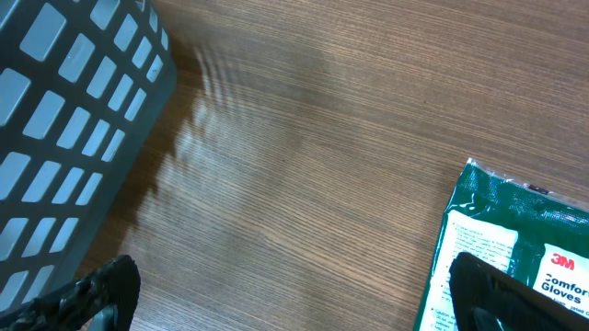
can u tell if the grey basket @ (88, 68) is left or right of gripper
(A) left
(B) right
A
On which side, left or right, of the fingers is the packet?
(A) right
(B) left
A
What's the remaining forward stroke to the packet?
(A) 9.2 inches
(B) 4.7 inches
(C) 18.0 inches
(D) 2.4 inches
B
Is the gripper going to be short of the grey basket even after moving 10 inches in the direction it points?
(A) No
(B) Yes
A
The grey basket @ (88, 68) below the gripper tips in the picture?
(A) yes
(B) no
B
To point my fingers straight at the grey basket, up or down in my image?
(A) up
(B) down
A
